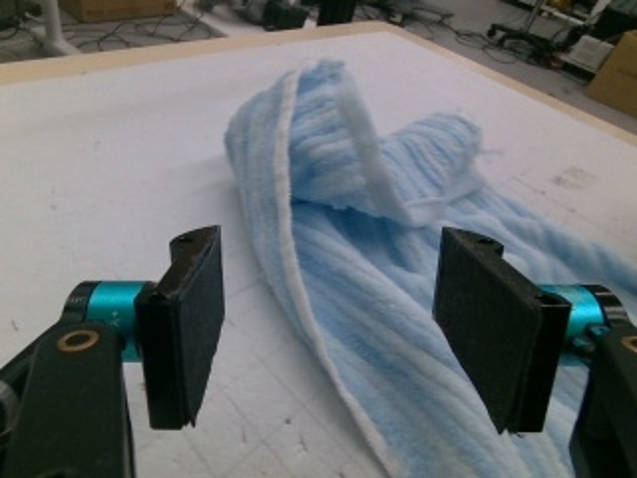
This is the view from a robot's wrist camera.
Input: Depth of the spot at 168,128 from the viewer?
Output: Roughly 28.1 cm from the viewpoint.
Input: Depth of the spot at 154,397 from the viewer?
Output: Roughly 7.1 cm from the viewpoint.
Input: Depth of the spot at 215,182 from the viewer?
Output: Roughly 25.0 cm from the viewpoint.
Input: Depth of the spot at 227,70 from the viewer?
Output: Roughly 36.8 cm from the viewpoint.
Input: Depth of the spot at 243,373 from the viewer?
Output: Roughly 16.5 cm from the viewpoint.
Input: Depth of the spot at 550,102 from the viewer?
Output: Roughly 52.7 cm from the viewpoint.
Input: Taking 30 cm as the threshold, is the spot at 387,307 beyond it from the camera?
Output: Nope.
